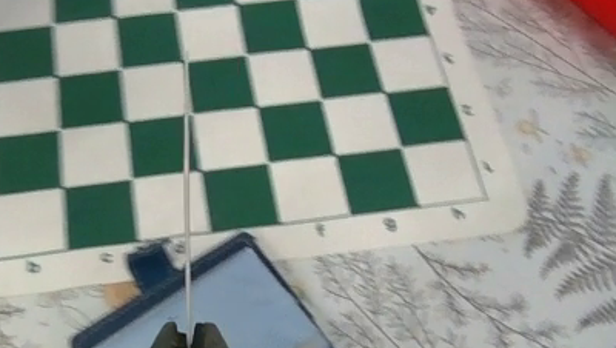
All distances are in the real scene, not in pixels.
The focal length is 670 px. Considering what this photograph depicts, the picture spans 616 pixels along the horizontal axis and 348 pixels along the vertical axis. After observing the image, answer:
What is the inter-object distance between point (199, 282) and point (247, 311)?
0.092 feet

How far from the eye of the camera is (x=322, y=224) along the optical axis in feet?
1.154

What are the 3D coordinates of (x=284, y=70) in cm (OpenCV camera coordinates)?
(-1.6, -5.9, 39.8)

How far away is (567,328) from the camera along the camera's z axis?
344mm

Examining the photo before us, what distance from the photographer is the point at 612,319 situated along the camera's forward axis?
1.149ft

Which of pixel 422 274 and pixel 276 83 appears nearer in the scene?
pixel 422 274

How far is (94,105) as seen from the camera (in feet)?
1.206

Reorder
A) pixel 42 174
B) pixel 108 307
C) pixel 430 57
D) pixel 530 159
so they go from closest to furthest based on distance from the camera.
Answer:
pixel 108 307, pixel 42 174, pixel 530 159, pixel 430 57

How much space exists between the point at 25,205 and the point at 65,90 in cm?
7.5

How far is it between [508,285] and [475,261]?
0.066 ft

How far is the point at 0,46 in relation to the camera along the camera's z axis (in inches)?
14.92

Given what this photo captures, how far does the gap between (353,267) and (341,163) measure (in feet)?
0.196

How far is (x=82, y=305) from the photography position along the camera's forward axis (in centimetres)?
31.0

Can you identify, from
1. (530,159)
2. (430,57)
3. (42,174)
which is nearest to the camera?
(42,174)

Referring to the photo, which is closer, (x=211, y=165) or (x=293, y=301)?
(x=293, y=301)

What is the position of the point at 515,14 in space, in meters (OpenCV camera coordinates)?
(0.123, -0.095, 0.446)

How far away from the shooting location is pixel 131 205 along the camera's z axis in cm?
34.0

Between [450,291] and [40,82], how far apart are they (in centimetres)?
25.1

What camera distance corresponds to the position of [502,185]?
0.379 metres

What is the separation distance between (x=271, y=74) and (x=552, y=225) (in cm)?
17.2

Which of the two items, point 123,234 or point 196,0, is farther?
point 196,0

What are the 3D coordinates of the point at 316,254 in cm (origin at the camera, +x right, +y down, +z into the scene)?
(0.3, 4.1, 34.2)

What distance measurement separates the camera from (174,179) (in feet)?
1.153
